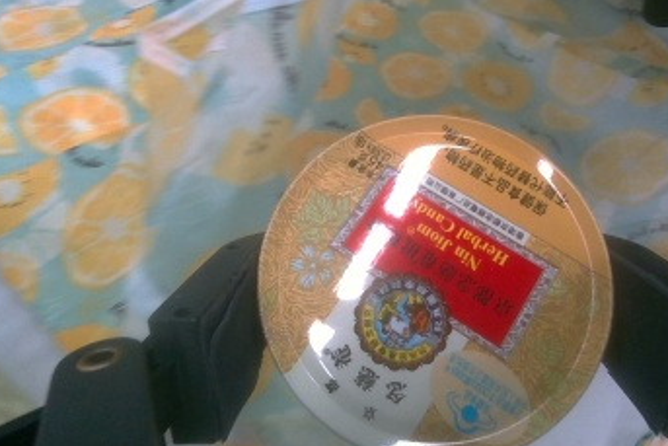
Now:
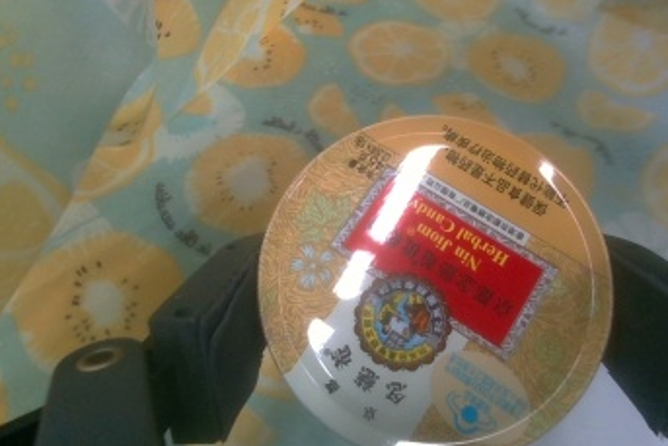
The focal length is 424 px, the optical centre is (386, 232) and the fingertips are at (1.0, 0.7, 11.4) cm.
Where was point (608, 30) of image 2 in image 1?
[561, 60]
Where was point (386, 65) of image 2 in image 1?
[405, 84]
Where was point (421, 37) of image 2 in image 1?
[430, 65]
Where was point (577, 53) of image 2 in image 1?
[541, 75]
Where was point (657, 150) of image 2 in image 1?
[590, 144]
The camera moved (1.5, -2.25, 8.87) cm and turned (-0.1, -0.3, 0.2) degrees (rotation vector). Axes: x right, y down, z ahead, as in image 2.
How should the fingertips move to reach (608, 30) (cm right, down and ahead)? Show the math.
Match in image 1: (561, 60)
Lens distortion: small
Corrected for the turn = (561, 60) rotated by (0.1, 0.3, -0.2) degrees = (563, 58)
Parallax in x = 563 - 608 = -45 px
Pixels from centre = 563 - 386 = 177 px
Depth = (focal length * move right - pixels from centre * move ahead) / parallax = (424 * 1.5 - 177 * 8.87) / (-45) = (636 - 1569.99) / (-45) = -933.99 / (-45) = 20.8 cm
Right of the camera = (x - centre x) * depth / focal length = (608 - 386) * 20.8 / 424 = 10.9 cm
Down from the camera = (y - centre y) * depth / focal length = (30 - 232) * 20.8 / 424 = -9.9 cm
From the fingertips = (right, down, depth) - fingertips = (10.9, -9.9, 20.8) - (1.0, 0.7, 11.4) = (9.9, -10.6, 9.4) cm
Between the fingers? no
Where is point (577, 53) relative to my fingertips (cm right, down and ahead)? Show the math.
Match in image 1: (541, 75)
Lens distortion: small
Corrected for the turn = (541, 75) rotated by (0.1, 0.3, -0.2) degrees = (543, 73)
Parallax in x = 543 - 577 = -34 px
Pixels from centre = 543 - 386 = 157 px
Depth = (focal length * move right - pixels from centre * move ahead) / parallax = (424 * 1.5 - 157 * 8.87) / (-34) = (636 - 1392.59) / (-34) = -756.59 / (-34) = 22.3 cm
Right of the camera = (x - centre x) * depth / focal length = (577 - 386) * 22.3 / 424 = 10.0 cm
Down from the camera = (y - centre y) * depth / focal length = (53 - 232) * 22.3 / 424 = -9.4 cm
From the fingertips = (right, down, depth) - fingertips = (10.0, -9.4, 22.3) - (1.0, 0.7, 11.4) = (9.0, -10.1, 10.9) cm
Between the fingers? no
